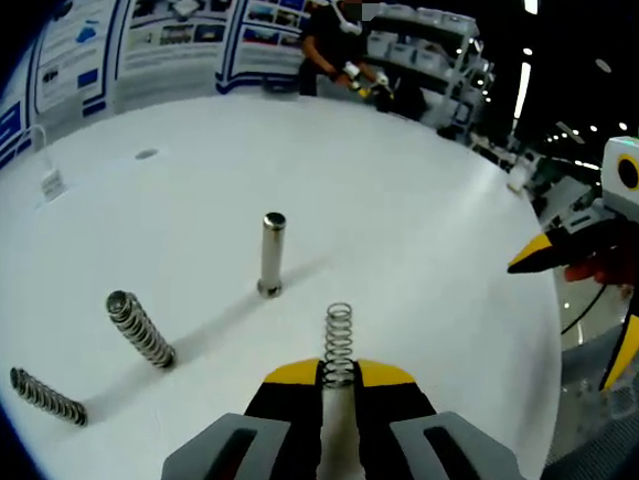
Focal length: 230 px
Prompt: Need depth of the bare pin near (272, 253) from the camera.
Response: 4.9in

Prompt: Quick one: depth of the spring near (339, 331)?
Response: 5.4in

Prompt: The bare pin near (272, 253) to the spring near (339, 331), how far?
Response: 2.5in

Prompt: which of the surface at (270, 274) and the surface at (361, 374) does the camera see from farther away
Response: The surface at (270, 274)

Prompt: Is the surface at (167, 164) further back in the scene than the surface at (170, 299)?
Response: Yes

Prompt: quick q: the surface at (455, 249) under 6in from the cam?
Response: No

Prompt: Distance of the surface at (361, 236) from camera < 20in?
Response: Yes

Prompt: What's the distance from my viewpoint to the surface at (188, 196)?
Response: 8.3in

